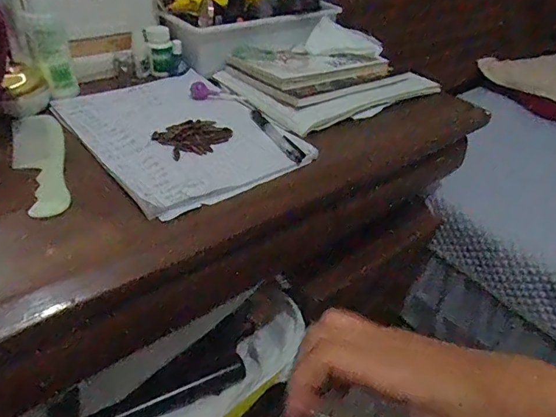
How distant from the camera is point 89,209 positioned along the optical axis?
43.5 cm

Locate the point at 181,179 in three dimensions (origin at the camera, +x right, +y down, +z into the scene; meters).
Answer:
(-0.099, -0.030, 0.473)

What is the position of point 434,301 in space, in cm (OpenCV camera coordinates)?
(30.3, 18.0, 86.0)

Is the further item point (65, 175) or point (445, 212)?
point (445, 212)

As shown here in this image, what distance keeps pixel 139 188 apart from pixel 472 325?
0.66m

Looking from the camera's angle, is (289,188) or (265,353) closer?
(289,188)

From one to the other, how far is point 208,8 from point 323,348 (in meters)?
0.58

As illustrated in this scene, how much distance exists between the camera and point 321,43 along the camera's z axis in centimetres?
70.4

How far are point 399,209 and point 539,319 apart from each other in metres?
0.30

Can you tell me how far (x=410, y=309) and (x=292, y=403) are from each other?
705 millimetres

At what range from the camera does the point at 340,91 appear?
632 mm

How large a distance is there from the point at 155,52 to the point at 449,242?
59.0cm

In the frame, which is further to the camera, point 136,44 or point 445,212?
point 445,212

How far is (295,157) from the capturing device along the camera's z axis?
1.687 feet

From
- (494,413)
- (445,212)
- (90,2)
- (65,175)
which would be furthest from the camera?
(445,212)

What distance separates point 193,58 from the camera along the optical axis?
690 millimetres

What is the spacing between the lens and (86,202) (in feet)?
1.45

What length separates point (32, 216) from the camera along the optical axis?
42.2 centimetres

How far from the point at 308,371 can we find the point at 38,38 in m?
0.56

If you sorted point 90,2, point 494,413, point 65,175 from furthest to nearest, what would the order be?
point 90,2, point 65,175, point 494,413

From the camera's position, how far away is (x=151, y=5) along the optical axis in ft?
2.26

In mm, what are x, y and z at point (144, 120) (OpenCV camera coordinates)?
(-168, -111, 582)

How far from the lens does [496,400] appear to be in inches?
8.97
